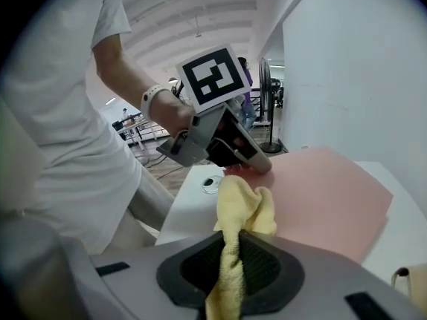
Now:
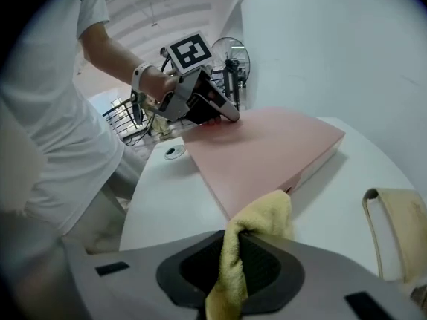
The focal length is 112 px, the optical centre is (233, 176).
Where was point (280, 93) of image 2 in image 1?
[319, 121]
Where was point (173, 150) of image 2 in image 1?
[212, 181]
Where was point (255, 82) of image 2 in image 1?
[292, 105]
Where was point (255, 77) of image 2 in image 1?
[292, 99]
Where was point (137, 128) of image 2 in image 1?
hidden
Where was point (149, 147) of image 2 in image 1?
hidden
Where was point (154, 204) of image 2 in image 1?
hidden
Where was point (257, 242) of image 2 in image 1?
on the gripper
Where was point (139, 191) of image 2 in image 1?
[169, 224]
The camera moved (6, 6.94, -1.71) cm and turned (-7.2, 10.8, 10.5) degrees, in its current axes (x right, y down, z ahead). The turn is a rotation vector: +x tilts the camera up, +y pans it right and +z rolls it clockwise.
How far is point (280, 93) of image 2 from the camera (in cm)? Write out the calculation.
In image 1: (319, 121)
Lens distortion: too large to triangulate
Depth by eye ≈ 90.7 cm
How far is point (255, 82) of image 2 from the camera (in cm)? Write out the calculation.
In image 1: (292, 105)
Lens distortion: too large to triangulate
Depth by eye ≈ 133.2 cm
